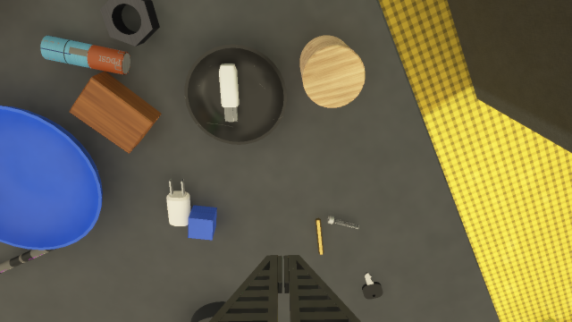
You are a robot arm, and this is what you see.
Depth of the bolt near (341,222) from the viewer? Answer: I'd say 41.2 cm.
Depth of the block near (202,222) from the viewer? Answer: I'd say 38.8 cm.
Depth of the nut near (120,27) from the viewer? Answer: I'd say 31.6 cm.
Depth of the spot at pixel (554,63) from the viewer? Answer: I'd say 74.2 cm.
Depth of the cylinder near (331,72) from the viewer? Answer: I'd say 27.9 cm.
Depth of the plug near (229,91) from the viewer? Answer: I'd say 33.3 cm.
